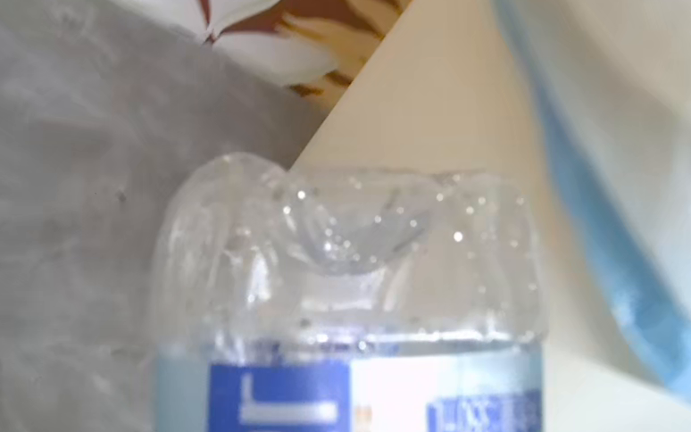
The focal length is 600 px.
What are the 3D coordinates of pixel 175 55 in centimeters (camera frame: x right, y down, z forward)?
(-13.5, -11.9, 47.8)

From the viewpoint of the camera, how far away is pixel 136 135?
1.332 feet

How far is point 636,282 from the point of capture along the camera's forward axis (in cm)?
15.0

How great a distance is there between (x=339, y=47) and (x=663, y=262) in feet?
1.477

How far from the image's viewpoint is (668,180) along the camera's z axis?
0.134 metres

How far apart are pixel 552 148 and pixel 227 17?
418mm

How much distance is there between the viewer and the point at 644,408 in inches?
7.53

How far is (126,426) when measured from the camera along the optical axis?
0.979 ft

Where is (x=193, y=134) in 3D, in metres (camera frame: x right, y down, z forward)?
(-0.111, -0.056, 0.440)

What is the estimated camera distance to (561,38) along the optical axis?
0.521 feet

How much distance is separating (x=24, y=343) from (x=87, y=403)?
41mm

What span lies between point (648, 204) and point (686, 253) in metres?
0.013

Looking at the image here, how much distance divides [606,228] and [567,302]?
0.093 feet

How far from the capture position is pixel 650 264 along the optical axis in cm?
14.6

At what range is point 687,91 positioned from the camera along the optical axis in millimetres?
127

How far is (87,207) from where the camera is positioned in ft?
1.155

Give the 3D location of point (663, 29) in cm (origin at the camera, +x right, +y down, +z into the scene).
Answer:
(7.1, -3.9, 13.3)
